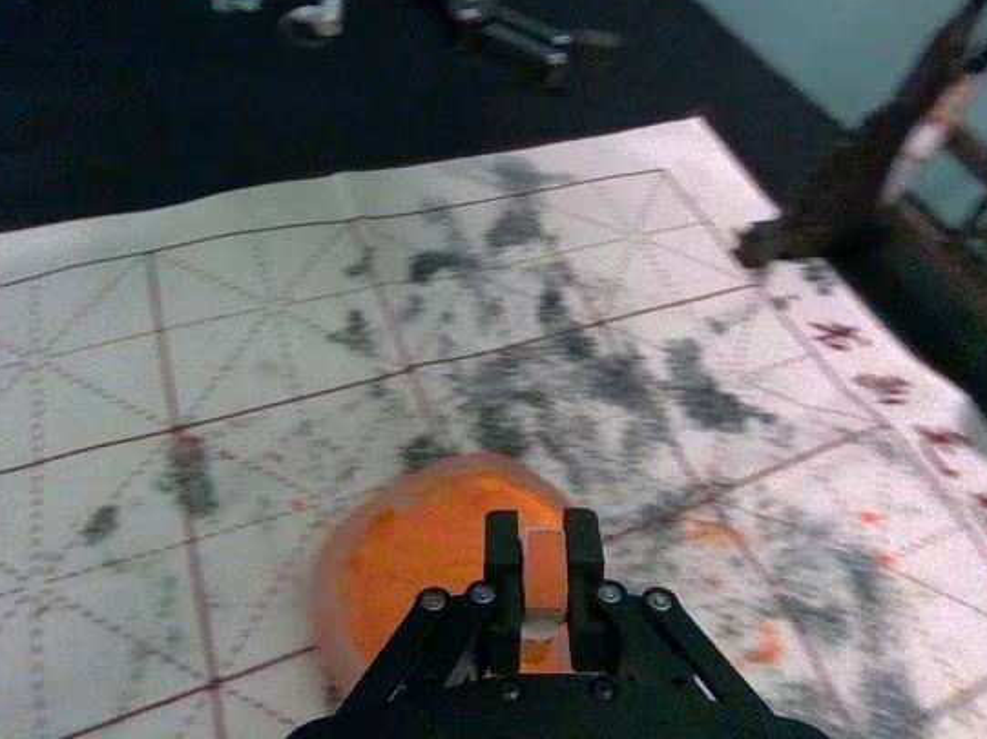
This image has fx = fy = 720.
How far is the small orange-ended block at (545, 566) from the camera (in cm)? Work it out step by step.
Physical size ≈ 1.7 cm
Edge pixels: (545, 530), (545, 619)
Apparent size = 619 - 530 = 89 px
Depth = focal length * physical size / apparent size = 720 * 1.7 / 89 = 13.8 cm
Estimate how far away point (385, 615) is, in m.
0.238
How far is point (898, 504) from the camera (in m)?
0.306
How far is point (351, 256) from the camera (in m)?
0.361
